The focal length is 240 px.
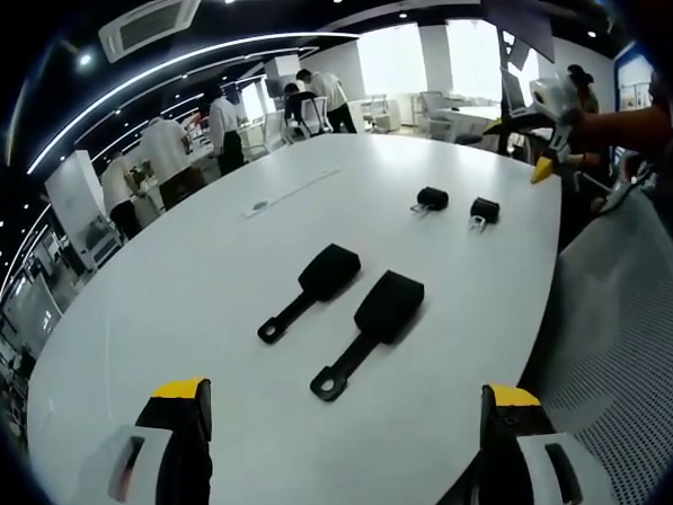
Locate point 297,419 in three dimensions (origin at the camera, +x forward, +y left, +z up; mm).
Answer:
(185, 39, -159)

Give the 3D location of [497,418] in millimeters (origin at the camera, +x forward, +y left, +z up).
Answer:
(56, -59, -60)

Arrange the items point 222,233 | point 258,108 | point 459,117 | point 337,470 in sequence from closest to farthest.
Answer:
point 337,470 → point 222,233 → point 459,117 → point 258,108

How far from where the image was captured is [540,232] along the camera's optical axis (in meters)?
0.309

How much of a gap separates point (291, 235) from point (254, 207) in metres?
0.204

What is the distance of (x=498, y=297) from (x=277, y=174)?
71.2 centimetres

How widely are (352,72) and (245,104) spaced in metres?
2.236

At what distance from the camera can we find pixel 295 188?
0.601 metres

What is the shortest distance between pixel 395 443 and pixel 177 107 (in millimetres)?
6209

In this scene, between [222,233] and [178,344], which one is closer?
[178,344]

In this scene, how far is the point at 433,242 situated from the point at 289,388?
28.0cm

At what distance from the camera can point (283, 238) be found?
42.7 cm

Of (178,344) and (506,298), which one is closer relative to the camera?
(506,298)

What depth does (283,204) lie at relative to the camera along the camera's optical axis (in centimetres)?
53.9

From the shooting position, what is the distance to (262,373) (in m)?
0.230

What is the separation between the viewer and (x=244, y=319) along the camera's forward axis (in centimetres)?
29.6

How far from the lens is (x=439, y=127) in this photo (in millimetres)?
2151

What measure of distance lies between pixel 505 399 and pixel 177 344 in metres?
0.382

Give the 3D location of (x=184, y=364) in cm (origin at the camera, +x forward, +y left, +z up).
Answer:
(25.0, 20.9, -14.8)

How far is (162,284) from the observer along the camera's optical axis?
40.2 cm

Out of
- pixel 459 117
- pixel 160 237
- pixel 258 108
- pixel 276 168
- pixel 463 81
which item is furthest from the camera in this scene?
pixel 258 108

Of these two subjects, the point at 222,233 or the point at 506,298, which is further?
the point at 222,233

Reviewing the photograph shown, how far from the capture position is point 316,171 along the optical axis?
67.9cm
